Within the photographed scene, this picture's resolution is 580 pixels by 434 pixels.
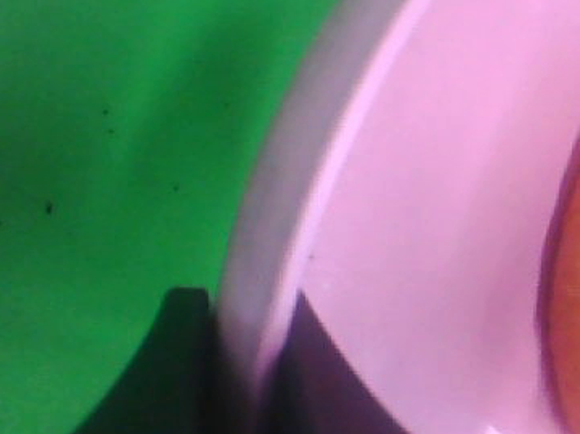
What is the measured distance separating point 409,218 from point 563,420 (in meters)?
0.07

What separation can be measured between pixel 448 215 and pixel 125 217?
0.11m

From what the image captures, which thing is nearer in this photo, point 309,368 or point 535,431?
point 309,368

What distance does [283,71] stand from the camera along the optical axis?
0.27 metres

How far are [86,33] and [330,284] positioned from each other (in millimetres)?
129

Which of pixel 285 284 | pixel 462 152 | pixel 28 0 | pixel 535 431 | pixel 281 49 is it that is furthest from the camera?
pixel 281 49

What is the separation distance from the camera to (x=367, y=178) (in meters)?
0.13

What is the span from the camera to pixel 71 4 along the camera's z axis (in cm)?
22.1

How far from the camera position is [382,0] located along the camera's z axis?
0.326 feet

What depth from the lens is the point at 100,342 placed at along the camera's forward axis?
0.762ft

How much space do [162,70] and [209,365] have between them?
5.94 inches

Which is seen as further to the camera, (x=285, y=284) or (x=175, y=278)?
(x=175, y=278)

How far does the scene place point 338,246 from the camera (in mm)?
132

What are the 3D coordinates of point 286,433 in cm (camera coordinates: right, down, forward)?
(0.0, 2.3, 9.0)

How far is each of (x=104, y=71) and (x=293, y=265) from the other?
0.15 metres

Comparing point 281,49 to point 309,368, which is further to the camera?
point 281,49

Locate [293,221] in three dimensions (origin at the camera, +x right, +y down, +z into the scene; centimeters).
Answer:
(0.0, 0.1, 9.5)

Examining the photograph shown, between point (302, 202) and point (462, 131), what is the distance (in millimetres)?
63

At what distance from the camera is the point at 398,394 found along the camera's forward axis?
151mm

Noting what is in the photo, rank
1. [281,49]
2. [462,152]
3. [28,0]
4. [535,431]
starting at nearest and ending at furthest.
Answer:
[462,152], [535,431], [28,0], [281,49]

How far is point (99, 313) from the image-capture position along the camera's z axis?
0.23m

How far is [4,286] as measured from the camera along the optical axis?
21.4cm

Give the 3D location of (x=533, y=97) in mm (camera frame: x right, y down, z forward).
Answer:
(47, -23, 159)
